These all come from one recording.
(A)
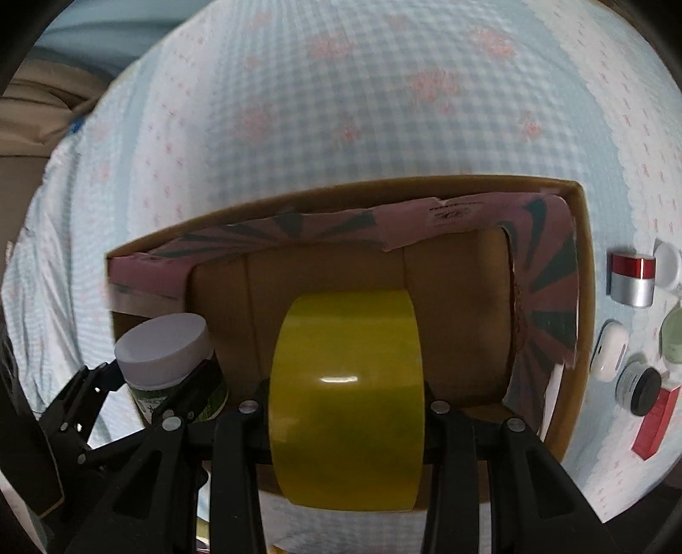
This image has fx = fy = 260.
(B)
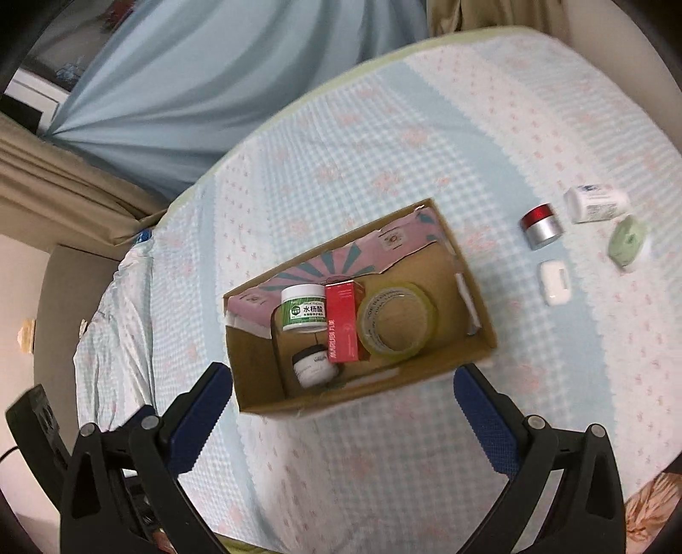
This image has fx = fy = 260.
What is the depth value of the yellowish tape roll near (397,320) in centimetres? That's 31.2 centimeters.
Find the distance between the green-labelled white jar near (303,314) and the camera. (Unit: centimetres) Its depth is about 33.0 centimeters.
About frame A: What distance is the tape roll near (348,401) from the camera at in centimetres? 7.0 centimeters.
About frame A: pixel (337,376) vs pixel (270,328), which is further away The farther one is pixel (270,328).
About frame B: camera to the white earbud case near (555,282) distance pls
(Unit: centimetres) I'd say 23.9 centimeters.
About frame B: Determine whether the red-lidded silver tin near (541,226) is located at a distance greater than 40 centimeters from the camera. no
